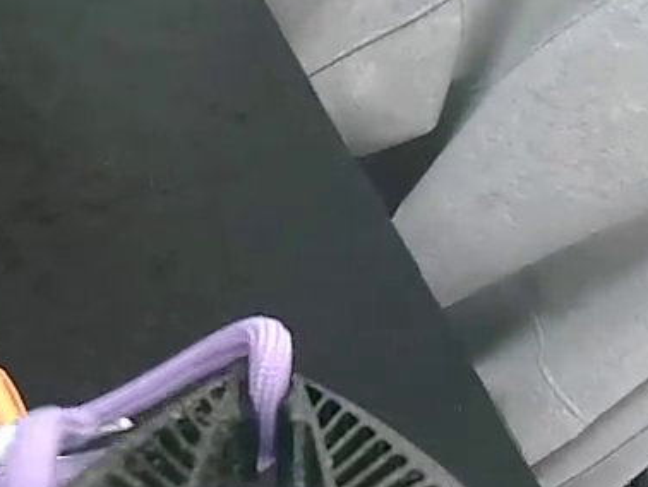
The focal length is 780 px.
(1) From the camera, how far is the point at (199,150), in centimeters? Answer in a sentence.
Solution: The point at (199,150) sits 50.6 cm from the camera.
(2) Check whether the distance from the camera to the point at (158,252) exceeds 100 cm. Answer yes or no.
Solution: No
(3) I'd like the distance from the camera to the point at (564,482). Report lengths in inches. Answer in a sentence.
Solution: From the lens, the point at (564,482) is about 31.4 in away.
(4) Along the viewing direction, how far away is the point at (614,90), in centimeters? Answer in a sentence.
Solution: From where the picture was taken, the point at (614,90) is about 59.0 cm away.
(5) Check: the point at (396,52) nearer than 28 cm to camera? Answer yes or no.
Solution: No
